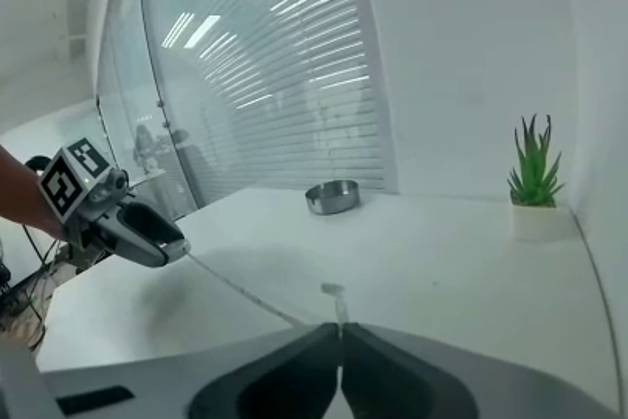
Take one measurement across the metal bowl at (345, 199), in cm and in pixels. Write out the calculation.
Actual span ≈ 9.8 cm
Opposite edges: (307, 204), (358, 191)
Span in pixels = √((358 − 307)² + (204 − 191)²) = 53 px
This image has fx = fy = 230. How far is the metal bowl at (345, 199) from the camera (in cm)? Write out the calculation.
Depth = focal length × actual span ÷ span in pixels = 230 × 9.8 ÷ 53 = 42.5 cm
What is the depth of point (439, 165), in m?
0.37
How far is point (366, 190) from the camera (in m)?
0.50
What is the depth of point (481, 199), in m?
0.35
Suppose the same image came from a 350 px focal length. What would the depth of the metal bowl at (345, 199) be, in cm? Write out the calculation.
Depth = focal length × actual span ÷ span in pixels = 350 × 9.8 ÷ 53 = 64.7 cm
